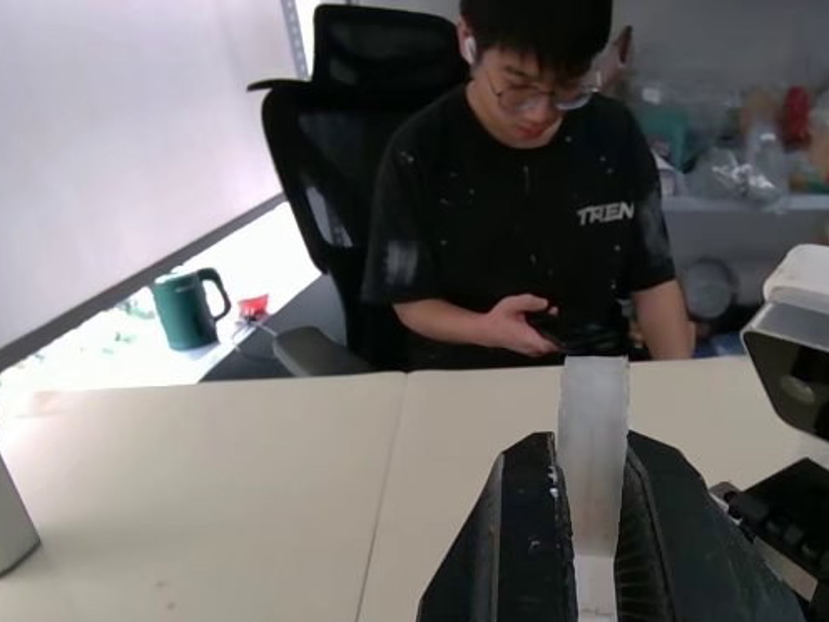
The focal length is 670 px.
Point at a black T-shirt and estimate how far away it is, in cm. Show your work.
Location: (525, 216)
Edges: (377, 188), (662, 218)
Apparent size = sqrt((662 - 377)^2 + (218 - 188)^2) = 287 px
Real size: about 43.3 cm
Distance from the camera = focal length * real size / apparent size = 670 * 43.3 / 287 = 101.1 cm
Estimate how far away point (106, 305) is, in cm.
103.3
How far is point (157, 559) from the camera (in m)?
0.43
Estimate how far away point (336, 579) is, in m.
0.41
